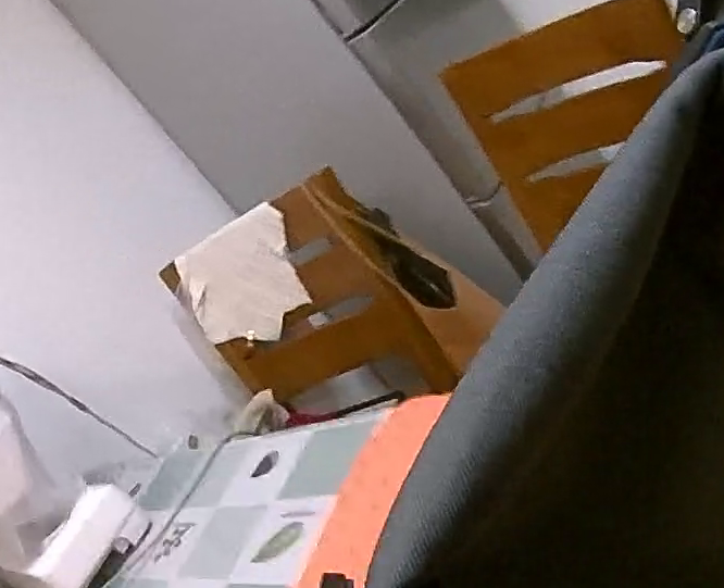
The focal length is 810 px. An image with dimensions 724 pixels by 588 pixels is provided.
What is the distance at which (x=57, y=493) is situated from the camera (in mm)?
900

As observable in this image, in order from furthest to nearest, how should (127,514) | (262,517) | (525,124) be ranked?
1. (525,124)
2. (127,514)
3. (262,517)

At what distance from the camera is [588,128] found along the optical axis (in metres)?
1.169

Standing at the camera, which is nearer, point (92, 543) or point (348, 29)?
point (92, 543)

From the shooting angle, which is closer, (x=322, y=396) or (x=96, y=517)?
(x=96, y=517)

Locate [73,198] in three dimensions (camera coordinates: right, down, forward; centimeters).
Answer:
(-52.6, -18.5, 143.1)

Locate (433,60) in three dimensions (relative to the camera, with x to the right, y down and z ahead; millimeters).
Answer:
(128, -431, 1458)

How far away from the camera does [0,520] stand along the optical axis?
2.732 feet

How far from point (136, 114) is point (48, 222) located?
32.9 cm

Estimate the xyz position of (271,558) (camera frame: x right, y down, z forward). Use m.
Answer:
(-0.084, 0.239, 0.714)

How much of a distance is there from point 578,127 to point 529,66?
0.116 meters

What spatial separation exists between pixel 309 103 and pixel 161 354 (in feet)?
1.742

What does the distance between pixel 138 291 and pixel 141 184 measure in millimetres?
224

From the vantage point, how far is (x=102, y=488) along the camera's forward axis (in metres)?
0.914

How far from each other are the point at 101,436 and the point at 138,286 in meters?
0.318

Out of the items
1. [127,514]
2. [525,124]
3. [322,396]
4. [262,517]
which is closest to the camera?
[262,517]

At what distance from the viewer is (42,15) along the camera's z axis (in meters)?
1.486

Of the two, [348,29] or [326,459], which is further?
[348,29]

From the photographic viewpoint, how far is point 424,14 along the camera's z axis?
1.481m

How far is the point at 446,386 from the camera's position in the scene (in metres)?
1.315

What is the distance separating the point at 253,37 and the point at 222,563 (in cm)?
97.4

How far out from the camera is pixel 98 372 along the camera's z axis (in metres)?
1.361

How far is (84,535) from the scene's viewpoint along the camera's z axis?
872 millimetres
